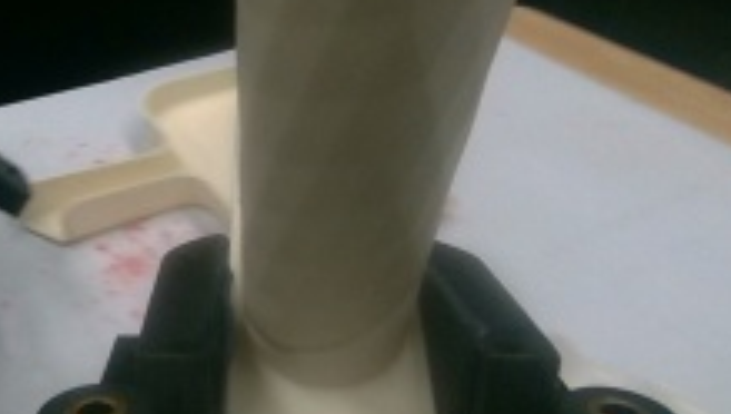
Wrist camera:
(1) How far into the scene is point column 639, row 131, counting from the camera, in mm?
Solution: 447 millimeters
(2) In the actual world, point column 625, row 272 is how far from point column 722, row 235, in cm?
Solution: 6.2 centimeters
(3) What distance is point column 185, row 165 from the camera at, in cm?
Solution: 38.1 centimeters
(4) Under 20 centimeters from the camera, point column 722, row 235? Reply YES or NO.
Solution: NO
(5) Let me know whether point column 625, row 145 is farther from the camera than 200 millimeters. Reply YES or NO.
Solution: YES
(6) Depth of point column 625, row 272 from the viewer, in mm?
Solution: 341 millimeters
